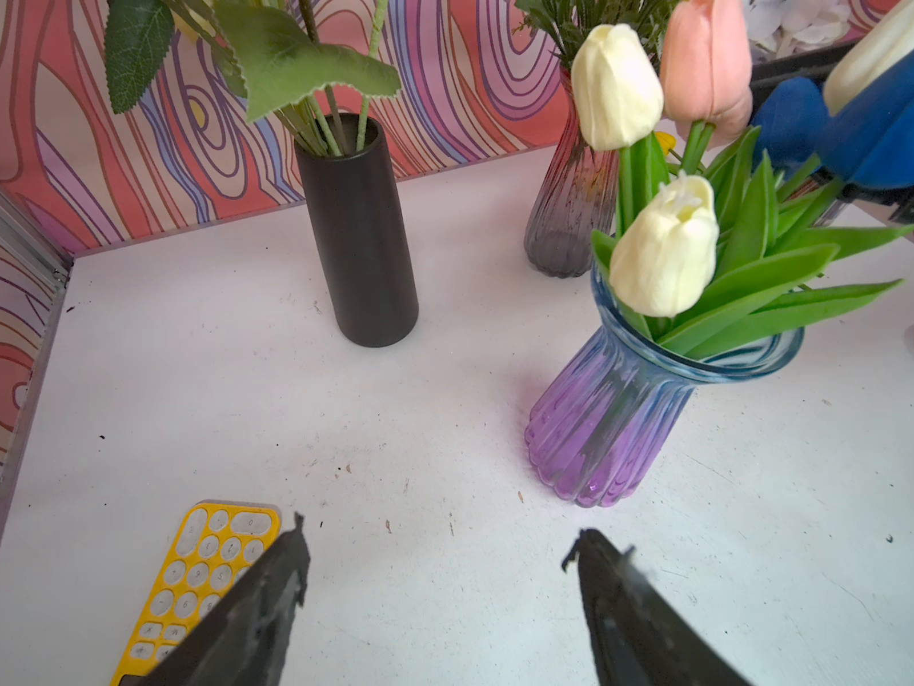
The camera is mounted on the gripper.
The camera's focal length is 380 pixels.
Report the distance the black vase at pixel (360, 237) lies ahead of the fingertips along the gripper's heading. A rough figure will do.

27 centimeters

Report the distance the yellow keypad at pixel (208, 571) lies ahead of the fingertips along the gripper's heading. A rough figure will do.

14 centimeters

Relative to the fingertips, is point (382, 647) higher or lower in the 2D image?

lower

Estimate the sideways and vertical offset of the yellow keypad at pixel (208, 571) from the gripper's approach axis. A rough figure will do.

19 centimeters to the left / 22 centimeters down

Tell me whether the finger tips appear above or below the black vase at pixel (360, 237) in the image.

below

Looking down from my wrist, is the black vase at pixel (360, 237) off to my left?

yes

